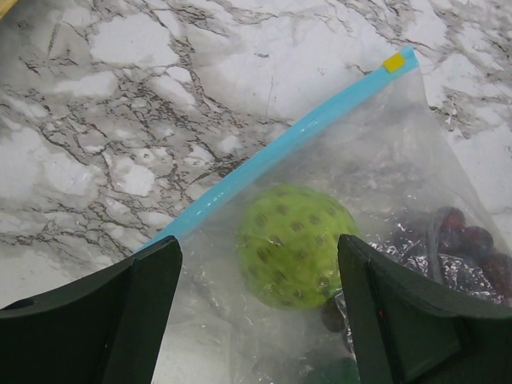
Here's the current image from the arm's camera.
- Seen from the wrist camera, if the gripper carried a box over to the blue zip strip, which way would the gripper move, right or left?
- right
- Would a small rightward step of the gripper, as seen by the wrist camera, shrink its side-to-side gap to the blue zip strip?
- yes
